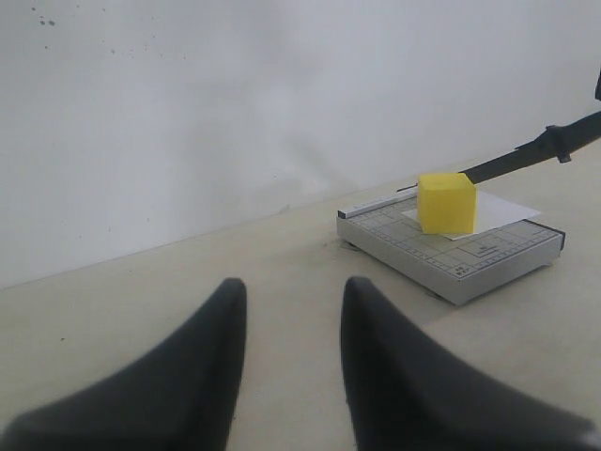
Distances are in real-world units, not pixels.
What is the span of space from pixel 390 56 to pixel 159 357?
0.775m

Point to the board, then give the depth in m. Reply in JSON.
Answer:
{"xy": [487, 258], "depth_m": 0.523}

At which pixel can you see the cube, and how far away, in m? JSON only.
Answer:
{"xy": [447, 202], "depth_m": 0.571}

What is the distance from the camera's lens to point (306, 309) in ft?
1.690

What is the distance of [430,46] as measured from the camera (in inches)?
32.01

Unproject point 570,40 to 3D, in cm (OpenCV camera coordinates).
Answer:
(57.3, -34.6, 98.6)

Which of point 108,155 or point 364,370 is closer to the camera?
point 364,370

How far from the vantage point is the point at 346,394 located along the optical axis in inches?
15.45

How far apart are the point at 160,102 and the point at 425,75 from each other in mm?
471

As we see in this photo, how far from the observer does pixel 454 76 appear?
2.833ft

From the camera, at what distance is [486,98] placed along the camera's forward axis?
3.033ft

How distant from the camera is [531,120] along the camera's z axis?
3.330 feet

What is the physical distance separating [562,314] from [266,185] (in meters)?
0.447

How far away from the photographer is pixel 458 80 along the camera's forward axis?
2.859 feet

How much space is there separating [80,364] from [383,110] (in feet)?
1.966

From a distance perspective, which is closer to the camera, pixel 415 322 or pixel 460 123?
pixel 415 322

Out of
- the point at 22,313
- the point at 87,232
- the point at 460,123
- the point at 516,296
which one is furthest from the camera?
the point at 460,123

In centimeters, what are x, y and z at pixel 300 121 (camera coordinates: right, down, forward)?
(0.1, -13.3, 73.8)

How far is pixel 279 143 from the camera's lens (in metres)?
0.734
